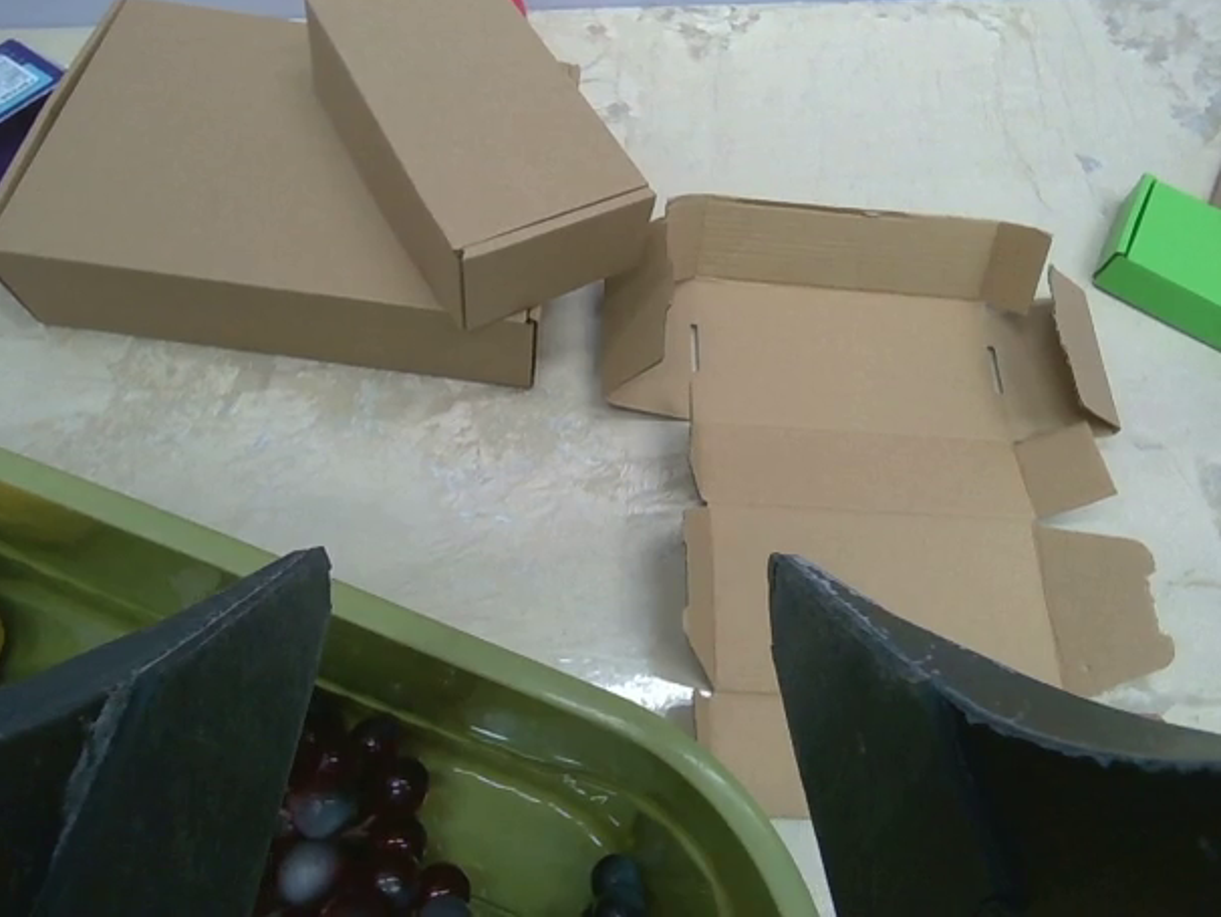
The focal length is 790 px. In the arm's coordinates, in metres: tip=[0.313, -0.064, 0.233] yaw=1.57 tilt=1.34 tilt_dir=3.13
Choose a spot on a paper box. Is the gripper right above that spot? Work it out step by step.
Paper box: pixel (184, 200)
Going straight down, the gripper lands at: (529, 735)
Offset right in the picture: about -0.174 m
Offset up in the picture: about 0.229 m
Picture right, in the arm's axes = (cos(yaw), sin(yaw)) = (cos(1.57), sin(1.57)) = (0.001, 1.000)
Picture up, in the arm's axes = (-sin(yaw), cos(yaw)) = (-1.000, 0.001)
Move = offset right * picture right + offset up * picture up = -0.174 * (0.001, 1.000) + 0.229 * (-1.000, 0.001) = (-0.229, -0.174) m
Goal = tip + move = (0.313, -0.064) + (-0.229, -0.174) = (0.084, -0.238) m
Distance to move = sqrt((-0.229)^2 + (-0.174)^2) = 0.288 m
Lined up (within 0.02 m)? 0.288 >= 0.02, so no
